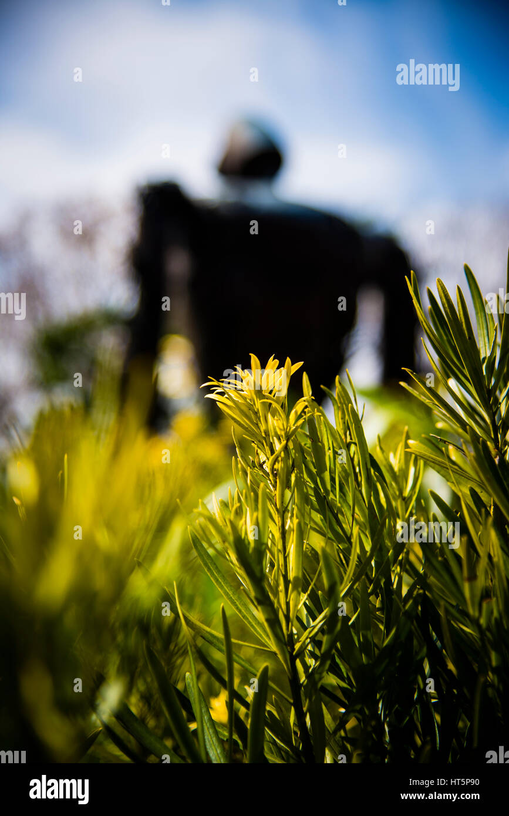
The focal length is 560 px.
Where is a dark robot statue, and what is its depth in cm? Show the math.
Position in the image: (260, 273)
Opposite edges: (138, 239), (412, 317)
Apparent size = sqrt((412 - 138)^2 + (317 - 239)^2) = 285 px
Real size ≈ 235.0 cm
Distance = focal length * real size / apparent size = 560 * 235.0 / 285 = 461.8 cm
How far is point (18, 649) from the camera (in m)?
1.111
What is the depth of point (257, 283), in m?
4.585
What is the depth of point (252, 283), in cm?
456.2
